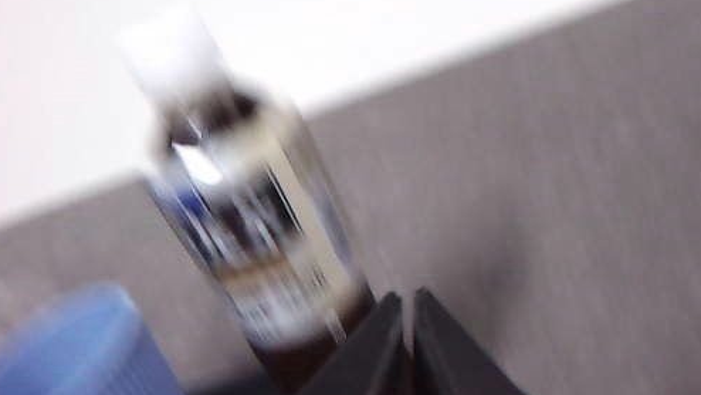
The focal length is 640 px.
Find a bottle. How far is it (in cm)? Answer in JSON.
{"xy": [237, 181], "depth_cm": 21.7}
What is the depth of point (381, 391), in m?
0.089
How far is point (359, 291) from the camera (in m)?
0.256
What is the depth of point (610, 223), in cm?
38.2
